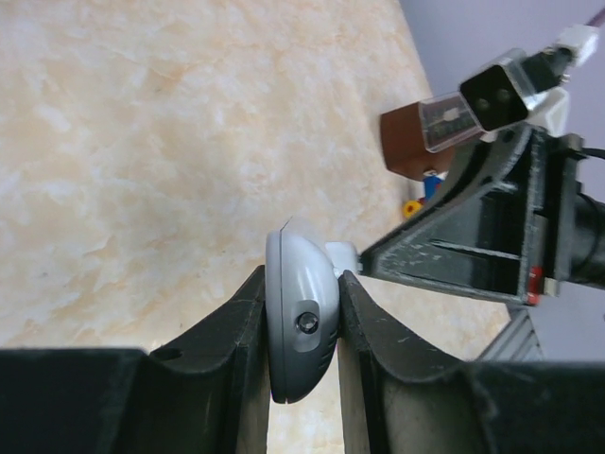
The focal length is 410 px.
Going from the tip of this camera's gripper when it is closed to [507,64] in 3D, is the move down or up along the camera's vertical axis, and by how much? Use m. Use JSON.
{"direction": "up", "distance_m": 0.119}

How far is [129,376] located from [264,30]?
0.524m

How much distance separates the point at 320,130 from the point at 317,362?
0.439 metres

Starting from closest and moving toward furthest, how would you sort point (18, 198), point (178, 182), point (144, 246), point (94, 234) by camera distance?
point (18, 198)
point (94, 234)
point (144, 246)
point (178, 182)

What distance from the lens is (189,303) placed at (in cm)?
34.7

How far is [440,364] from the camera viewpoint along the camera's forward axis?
0.070m

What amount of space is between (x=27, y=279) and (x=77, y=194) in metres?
0.071

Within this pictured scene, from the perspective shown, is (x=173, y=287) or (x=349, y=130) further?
(x=349, y=130)

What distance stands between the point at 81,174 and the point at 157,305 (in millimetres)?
117

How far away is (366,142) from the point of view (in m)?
0.580

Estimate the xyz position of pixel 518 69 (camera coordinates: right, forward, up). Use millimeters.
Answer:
(132, 248, 96)

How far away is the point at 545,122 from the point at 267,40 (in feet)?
1.160

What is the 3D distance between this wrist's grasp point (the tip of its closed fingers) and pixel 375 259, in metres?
0.070

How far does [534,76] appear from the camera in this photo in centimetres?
24.8

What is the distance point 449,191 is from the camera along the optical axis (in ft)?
0.810

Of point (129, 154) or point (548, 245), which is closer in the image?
point (548, 245)

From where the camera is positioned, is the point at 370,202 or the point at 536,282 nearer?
the point at 536,282

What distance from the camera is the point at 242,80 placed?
44.9cm

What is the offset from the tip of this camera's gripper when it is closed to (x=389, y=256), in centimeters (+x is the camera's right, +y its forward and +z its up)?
(4.4, 6.0, 0.4)

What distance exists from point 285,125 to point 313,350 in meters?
0.400

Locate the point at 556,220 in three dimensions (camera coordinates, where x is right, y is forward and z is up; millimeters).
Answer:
(137, 219, 3)

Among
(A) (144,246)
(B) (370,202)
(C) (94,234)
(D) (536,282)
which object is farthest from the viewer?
(B) (370,202)

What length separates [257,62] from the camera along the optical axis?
1.547ft

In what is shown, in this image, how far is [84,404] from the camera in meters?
0.032

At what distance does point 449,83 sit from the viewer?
0.801 meters

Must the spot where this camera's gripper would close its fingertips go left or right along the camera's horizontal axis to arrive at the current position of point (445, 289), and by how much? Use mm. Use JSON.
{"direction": "right", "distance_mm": 74}

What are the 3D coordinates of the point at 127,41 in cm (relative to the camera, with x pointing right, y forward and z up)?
(-15.9, 36.8, 16.8)
